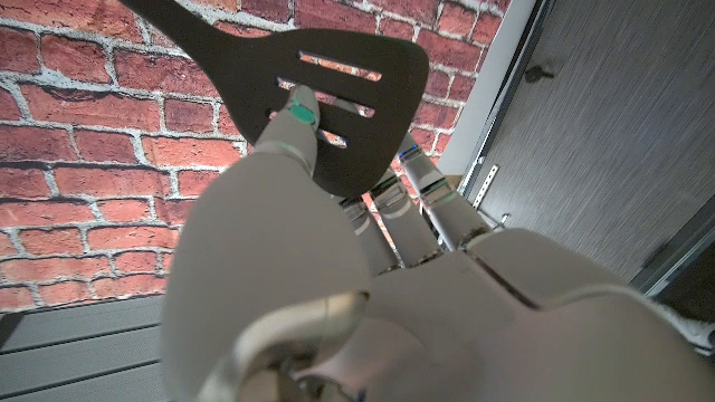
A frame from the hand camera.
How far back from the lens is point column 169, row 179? Around 55.3 cm.
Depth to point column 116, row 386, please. Around 115.9 cm.
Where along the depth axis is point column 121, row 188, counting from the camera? 53.3 cm, roughly.
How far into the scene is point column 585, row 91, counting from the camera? Roughly 110.5 cm from the viewpoint.
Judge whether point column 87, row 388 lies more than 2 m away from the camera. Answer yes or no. no
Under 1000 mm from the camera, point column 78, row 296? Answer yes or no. yes
